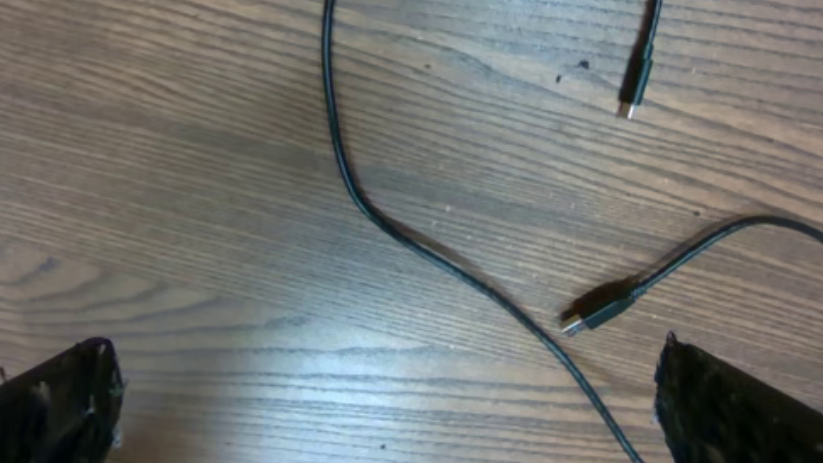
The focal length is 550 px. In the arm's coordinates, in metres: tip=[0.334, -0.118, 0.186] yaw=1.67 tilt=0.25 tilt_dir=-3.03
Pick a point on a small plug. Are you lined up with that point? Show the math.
Small plug: at (602, 305)
Spot straight below the gripper: (394, 163)
Gap right in the image: about 0.113 m
Gap up in the image: about -0.076 m
Image right, in the arm's axes = (cos(yaw), sin(yaw)) = (cos(1.67), sin(1.67)) = (-0.099, 0.995)
Image up, in the arm's axes = (-sin(yaw), cos(yaw)) = (-0.995, -0.099)
Move = gap right * image right + gap up * image up = 0.113 * (-0.099, 0.995) + (-0.076) * (-0.995, -0.099) = (0.064, 0.120) m
Goal = tip + move = (0.334, -0.118) + (0.064, 0.120) = (0.398, 0.002) m
Length of the move = sqrt(0.064^2 + 0.120^2) = 0.136 m
Lined up (within 0.02 m)? 0.136 >= 0.02, so no
